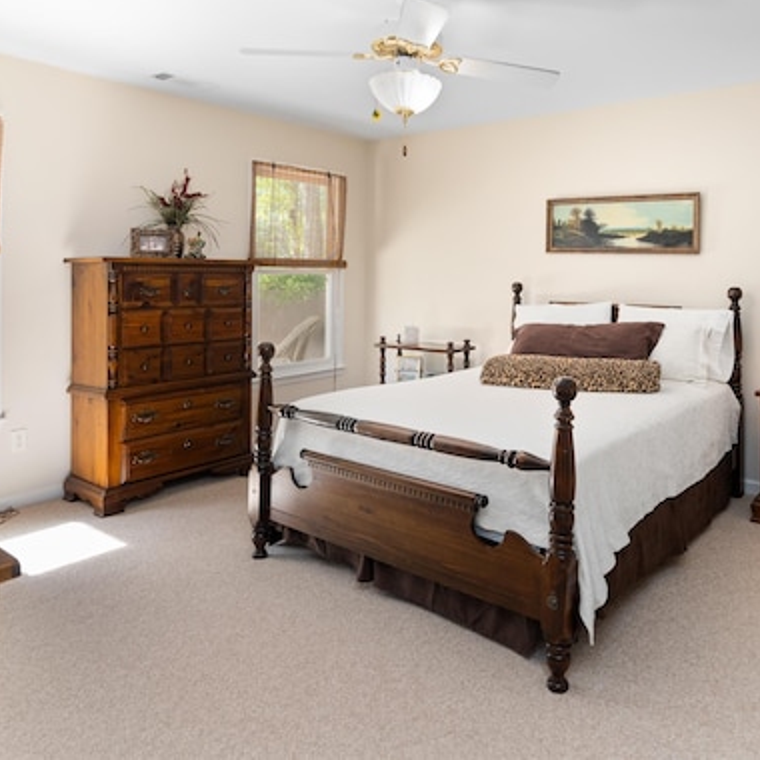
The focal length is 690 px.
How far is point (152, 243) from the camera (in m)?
4.016
